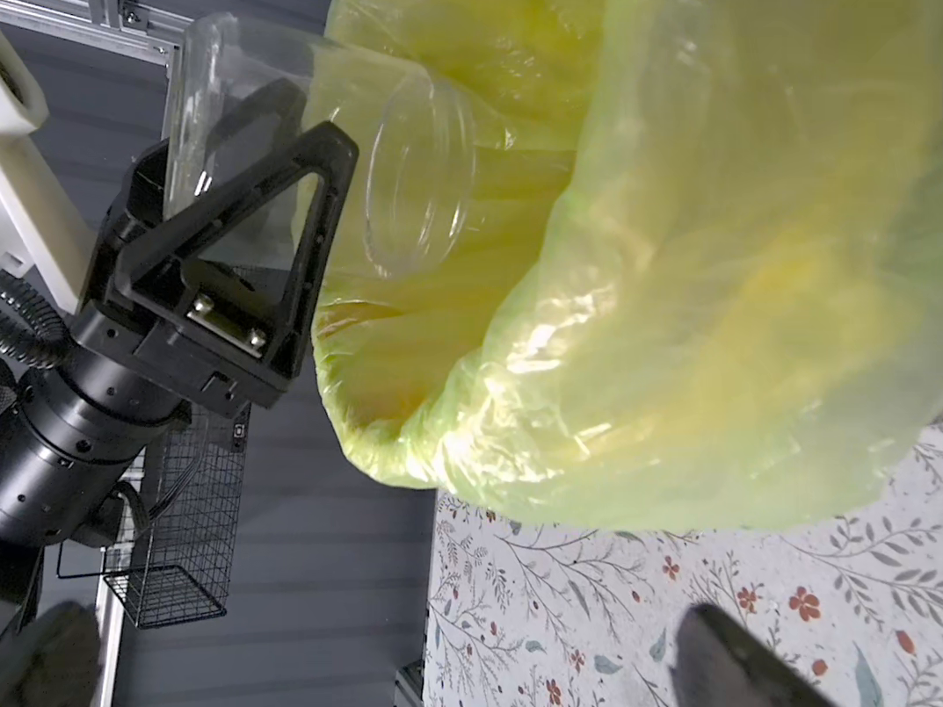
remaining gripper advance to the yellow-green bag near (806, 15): 4.0 centimeters
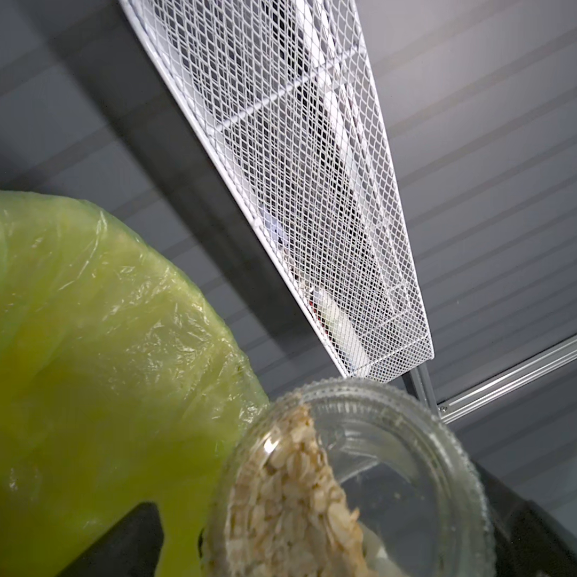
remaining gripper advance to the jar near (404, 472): 0.6 centimeters
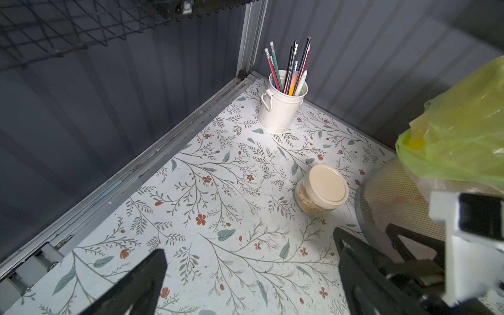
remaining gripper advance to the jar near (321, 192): 19.1 centimeters
